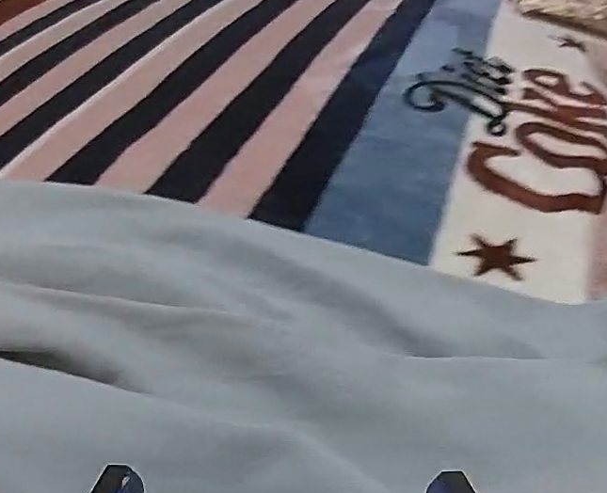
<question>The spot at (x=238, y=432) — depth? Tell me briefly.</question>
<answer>18.7 centimetres from the camera.</answer>
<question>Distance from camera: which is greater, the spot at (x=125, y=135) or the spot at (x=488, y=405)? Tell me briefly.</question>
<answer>The spot at (x=125, y=135), it's more distant.</answer>
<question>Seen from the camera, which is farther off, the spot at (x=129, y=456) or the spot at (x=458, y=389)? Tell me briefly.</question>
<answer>the spot at (x=458, y=389)</answer>
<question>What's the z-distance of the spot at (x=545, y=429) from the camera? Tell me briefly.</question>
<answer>Looks like 19.4 centimetres.</answer>
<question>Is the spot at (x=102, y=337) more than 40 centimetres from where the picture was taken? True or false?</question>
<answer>False</answer>
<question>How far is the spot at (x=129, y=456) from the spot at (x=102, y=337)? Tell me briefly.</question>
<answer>Approximately 6.3 centimetres.</answer>
